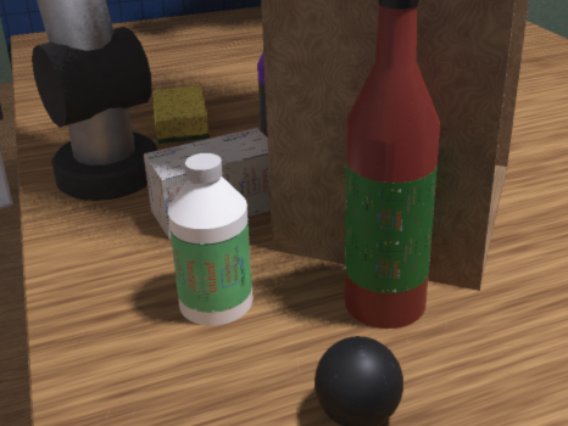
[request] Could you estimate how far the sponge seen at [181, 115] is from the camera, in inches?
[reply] 38.0
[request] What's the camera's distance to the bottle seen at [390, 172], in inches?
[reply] 22.2
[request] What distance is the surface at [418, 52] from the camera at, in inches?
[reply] 23.1
